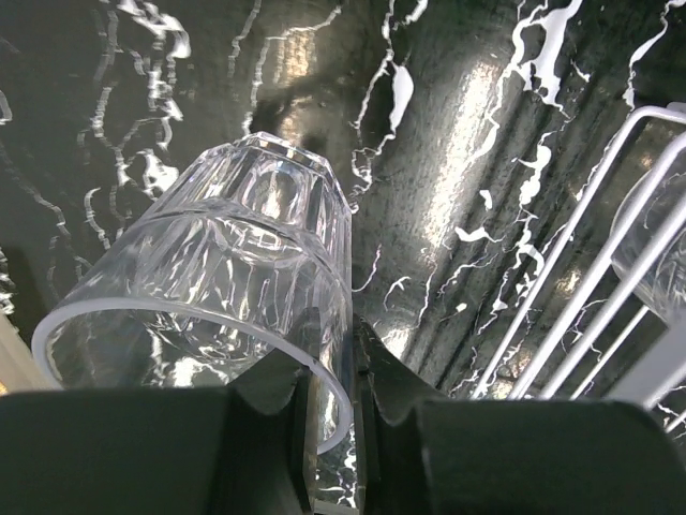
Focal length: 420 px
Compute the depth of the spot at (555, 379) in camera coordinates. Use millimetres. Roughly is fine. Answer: 262
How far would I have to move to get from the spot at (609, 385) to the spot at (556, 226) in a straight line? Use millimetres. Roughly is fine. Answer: 126
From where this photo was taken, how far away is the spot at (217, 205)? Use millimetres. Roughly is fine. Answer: 115
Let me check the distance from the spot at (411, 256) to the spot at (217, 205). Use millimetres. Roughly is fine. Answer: 131
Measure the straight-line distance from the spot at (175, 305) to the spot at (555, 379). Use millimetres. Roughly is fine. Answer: 253
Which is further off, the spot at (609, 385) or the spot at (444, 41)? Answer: spot at (609, 385)
